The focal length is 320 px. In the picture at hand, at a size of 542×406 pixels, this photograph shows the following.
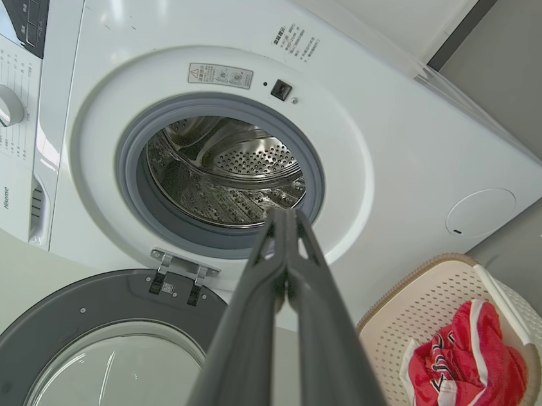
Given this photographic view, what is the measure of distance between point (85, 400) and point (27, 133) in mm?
425

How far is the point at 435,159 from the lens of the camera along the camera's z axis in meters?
0.457

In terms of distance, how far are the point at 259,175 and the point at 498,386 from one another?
27.80 inches

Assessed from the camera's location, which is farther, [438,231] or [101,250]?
[101,250]

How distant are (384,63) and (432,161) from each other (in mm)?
169

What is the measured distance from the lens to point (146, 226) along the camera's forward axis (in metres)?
0.607

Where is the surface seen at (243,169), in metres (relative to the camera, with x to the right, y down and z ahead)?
(-0.084, -0.098, 0.931)

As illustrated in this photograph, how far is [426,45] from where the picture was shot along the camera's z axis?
0.888m

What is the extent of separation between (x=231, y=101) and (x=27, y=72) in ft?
0.889

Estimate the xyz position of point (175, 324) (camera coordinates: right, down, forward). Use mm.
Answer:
(-176, 223, 586)

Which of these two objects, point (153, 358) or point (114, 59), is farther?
point (153, 358)

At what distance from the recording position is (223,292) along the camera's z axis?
0.702 m

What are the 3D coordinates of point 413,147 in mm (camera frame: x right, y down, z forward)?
(202, -80, 445)

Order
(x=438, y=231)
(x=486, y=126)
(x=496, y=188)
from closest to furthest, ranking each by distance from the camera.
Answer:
(x=486, y=126) < (x=496, y=188) < (x=438, y=231)

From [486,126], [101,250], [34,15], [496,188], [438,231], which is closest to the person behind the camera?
[34,15]

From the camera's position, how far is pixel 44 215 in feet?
1.895

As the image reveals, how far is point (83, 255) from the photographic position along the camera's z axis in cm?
63.6

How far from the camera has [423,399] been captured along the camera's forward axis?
50.0cm

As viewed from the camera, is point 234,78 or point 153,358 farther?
point 153,358

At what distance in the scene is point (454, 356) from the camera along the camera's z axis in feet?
1.609

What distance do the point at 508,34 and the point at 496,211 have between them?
0.514 m

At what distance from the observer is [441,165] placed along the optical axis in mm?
463

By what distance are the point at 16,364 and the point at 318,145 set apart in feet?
1.876
